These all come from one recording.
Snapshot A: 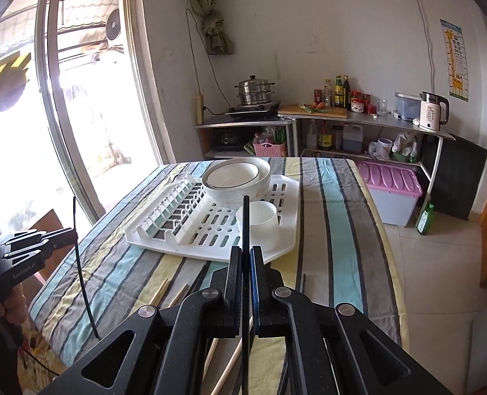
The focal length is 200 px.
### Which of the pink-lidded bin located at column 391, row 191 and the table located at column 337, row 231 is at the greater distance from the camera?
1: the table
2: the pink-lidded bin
2

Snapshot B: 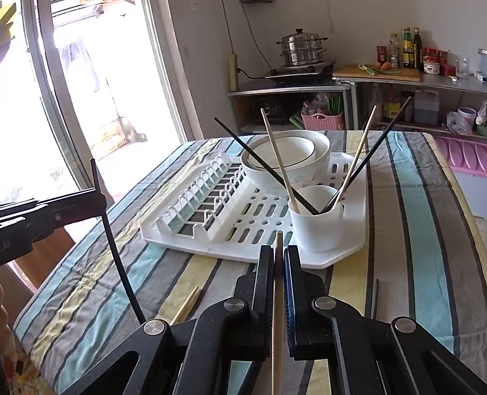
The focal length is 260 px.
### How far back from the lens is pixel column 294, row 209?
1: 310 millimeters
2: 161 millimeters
1

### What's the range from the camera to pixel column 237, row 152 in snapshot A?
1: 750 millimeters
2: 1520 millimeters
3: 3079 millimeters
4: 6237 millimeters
2

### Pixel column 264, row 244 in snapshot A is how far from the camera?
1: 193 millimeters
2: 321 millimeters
2

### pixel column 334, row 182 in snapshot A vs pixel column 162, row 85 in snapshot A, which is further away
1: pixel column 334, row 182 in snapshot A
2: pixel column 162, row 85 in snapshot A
2

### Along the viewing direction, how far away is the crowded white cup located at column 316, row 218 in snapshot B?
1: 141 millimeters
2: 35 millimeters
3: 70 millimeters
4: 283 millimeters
4

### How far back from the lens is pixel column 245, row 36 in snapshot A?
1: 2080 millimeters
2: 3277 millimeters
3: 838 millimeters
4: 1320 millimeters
4

